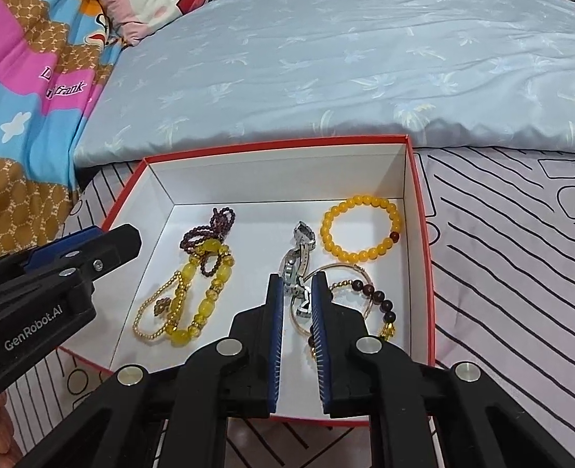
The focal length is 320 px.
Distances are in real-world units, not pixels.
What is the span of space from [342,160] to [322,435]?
19.2 cm

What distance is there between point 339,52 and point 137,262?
34.8 centimetres

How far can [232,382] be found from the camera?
73 millimetres

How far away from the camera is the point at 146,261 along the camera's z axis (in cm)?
27.5

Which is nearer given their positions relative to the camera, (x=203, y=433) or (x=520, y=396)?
(x=203, y=433)

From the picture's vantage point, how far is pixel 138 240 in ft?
0.53

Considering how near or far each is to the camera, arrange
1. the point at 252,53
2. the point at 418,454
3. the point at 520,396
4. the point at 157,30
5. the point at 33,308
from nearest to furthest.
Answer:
the point at 418,454
the point at 33,308
the point at 520,396
the point at 252,53
the point at 157,30

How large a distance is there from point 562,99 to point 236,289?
40.3cm

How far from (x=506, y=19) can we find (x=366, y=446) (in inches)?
26.28

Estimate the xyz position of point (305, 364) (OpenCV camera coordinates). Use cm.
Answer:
(1.1, 8.5, 19.6)

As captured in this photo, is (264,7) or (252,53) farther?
(264,7)

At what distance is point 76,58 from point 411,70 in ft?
2.13

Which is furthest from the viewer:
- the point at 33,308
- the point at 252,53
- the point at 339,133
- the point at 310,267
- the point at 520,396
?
the point at 252,53

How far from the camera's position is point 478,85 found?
276mm

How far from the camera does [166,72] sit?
1.493 feet

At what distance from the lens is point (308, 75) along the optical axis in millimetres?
348

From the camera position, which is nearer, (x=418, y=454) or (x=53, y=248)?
(x=418, y=454)

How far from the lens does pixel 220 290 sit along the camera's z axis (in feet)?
0.80

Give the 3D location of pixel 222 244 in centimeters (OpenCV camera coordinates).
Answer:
(-5.2, 0.9, 25.7)

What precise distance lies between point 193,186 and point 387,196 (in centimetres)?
17.4

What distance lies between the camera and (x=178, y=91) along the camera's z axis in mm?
397

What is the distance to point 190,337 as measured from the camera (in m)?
0.22

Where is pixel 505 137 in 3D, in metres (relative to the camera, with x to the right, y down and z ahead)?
(0.206, -0.087, 0.243)
